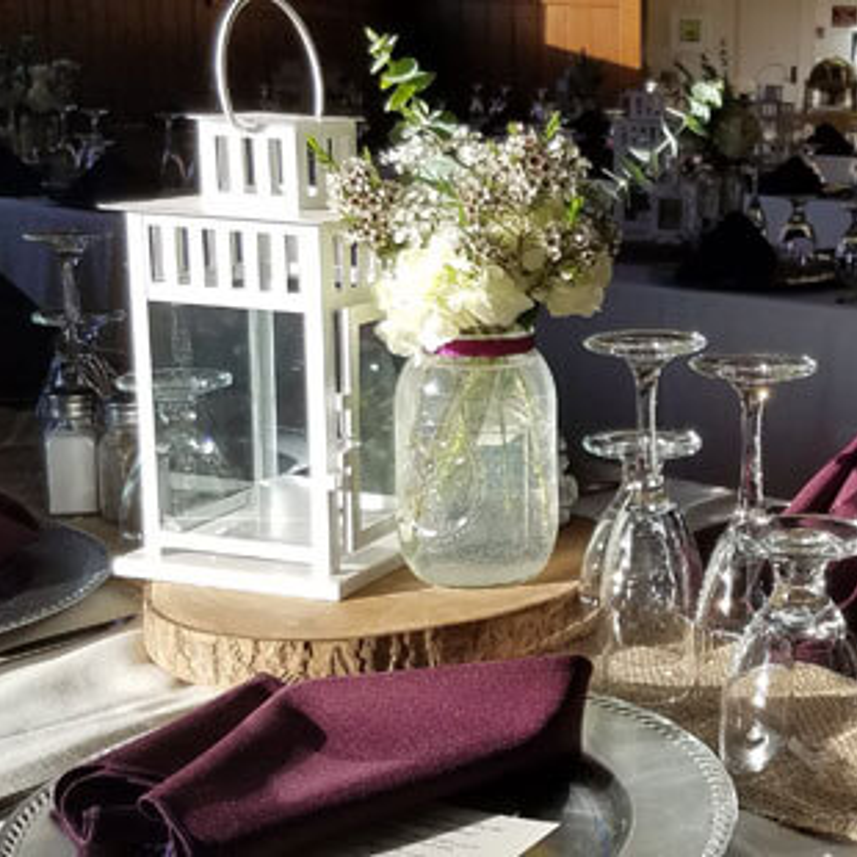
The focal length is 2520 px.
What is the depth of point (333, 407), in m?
1.611
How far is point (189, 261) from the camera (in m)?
1.611
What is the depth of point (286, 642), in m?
1.541
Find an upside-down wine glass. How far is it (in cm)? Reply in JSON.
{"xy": [648, 543], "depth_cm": 152.0}
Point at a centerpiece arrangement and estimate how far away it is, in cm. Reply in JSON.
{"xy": [474, 316], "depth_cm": 157.3}
